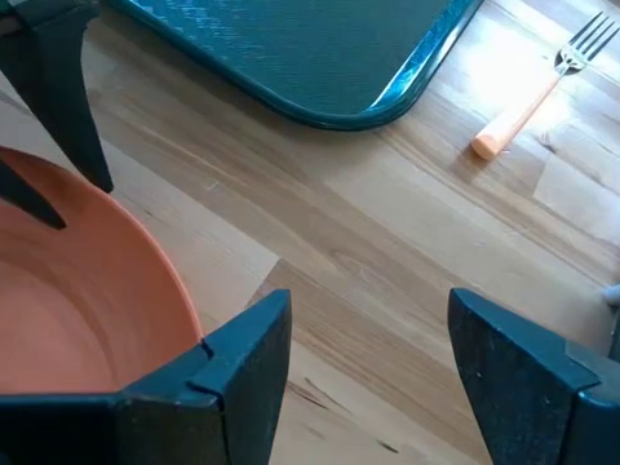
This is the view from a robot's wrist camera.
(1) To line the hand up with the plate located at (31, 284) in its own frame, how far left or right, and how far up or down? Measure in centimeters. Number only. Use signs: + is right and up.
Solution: -15.0, -3.3
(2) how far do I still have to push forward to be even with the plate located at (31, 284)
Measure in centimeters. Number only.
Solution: 7.4
